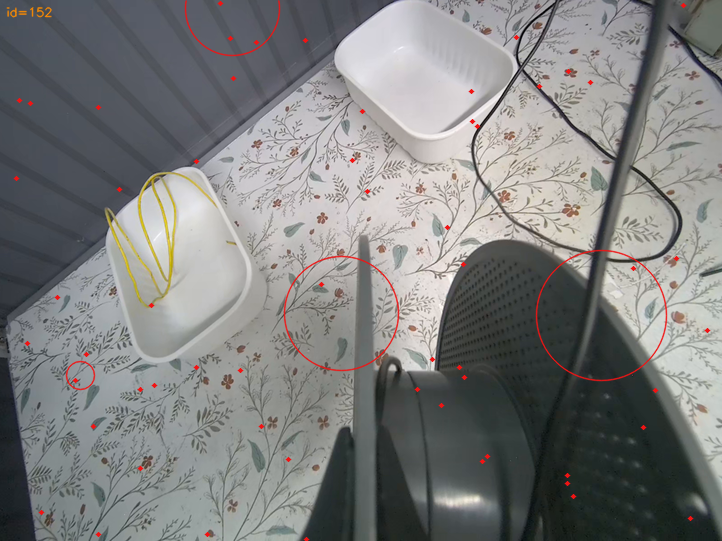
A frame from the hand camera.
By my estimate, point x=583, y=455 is 8 cm from the camera.
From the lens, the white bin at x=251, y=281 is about 35 cm away.
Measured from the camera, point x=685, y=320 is 30 cm away.
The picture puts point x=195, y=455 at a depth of 36 cm.
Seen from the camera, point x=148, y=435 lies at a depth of 38 cm.
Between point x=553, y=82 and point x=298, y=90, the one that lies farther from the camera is point x=298, y=90.
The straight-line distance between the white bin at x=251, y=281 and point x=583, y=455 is 33 cm.
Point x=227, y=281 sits 43 cm from the camera.
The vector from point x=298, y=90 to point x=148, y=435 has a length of 54 cm.
